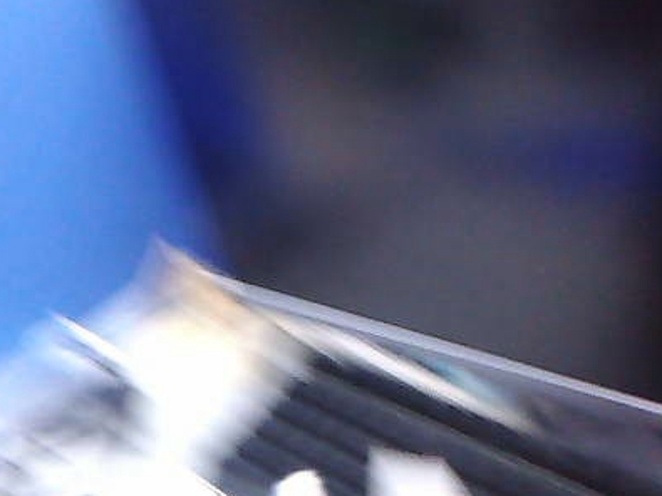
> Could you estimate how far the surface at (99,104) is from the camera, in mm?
Maybe 697 mm.
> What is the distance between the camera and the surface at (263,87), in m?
Its depth is about 0.394 m.
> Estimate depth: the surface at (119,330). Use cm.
It's about 75.7 cm away.
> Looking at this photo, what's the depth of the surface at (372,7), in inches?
I'd say 12.6 in.
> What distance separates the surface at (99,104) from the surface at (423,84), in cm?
They're about 45.4 cm apart.
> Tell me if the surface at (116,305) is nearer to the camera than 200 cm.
Yep.
